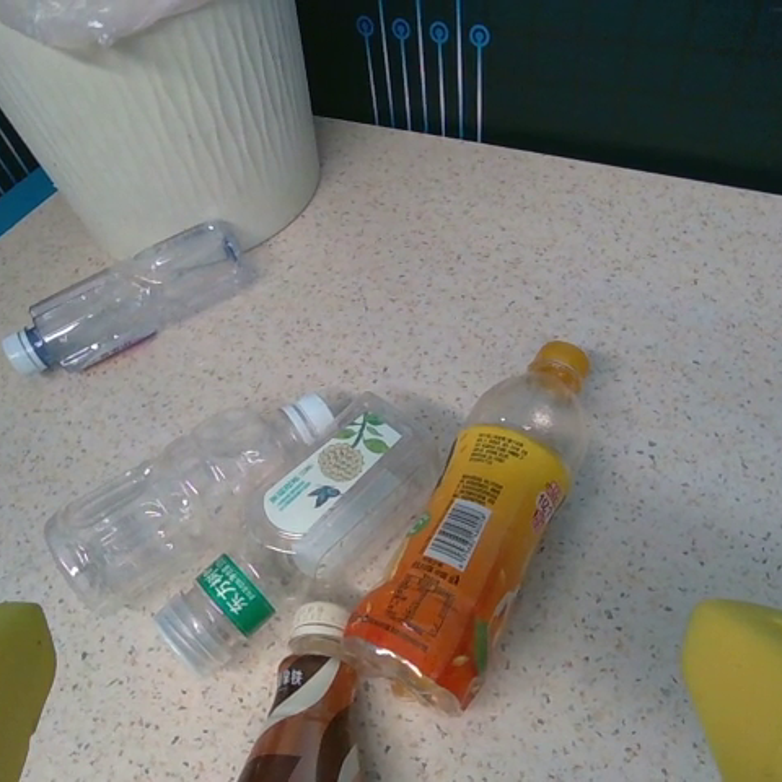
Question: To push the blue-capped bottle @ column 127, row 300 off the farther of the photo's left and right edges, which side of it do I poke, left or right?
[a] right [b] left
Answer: b

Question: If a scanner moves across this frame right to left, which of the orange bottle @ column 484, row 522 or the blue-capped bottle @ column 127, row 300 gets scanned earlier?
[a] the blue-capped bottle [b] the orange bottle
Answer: b

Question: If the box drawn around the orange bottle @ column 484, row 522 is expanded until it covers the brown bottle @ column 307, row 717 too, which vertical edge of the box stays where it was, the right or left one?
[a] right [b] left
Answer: a

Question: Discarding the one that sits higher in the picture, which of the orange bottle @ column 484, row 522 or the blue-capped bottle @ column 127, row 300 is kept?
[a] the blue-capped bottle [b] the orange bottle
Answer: b

